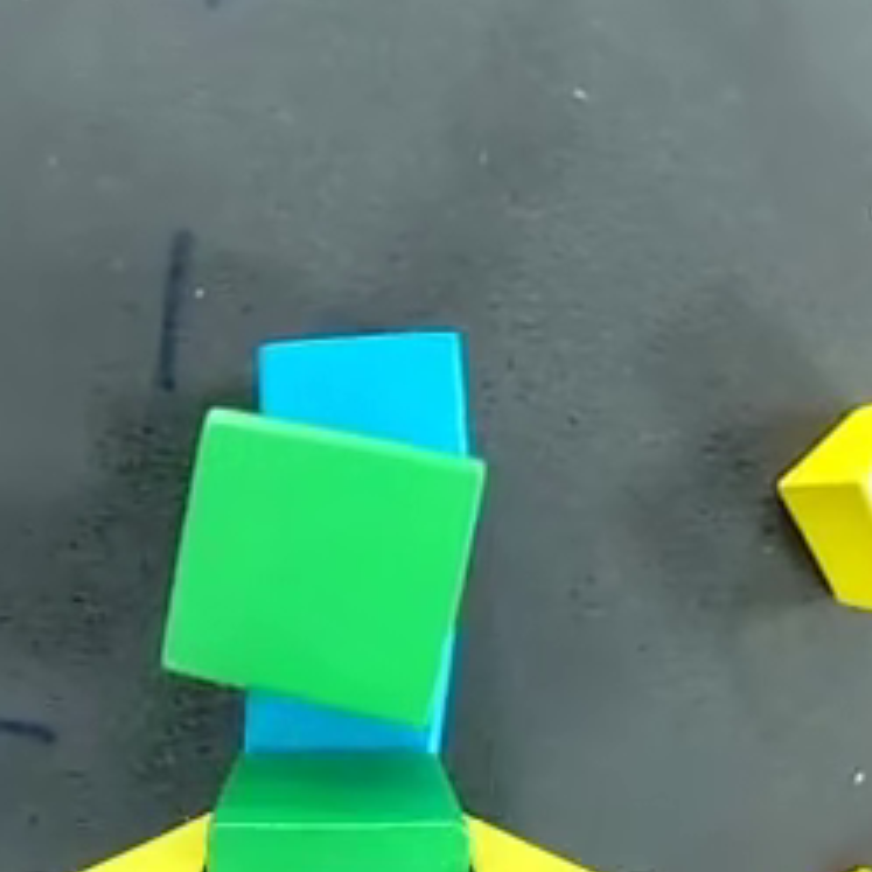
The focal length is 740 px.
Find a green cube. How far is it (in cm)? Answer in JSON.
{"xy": [327, 544], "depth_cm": 7.6}
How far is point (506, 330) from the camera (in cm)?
13.2
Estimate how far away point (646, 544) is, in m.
0.13
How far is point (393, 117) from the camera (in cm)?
13.0
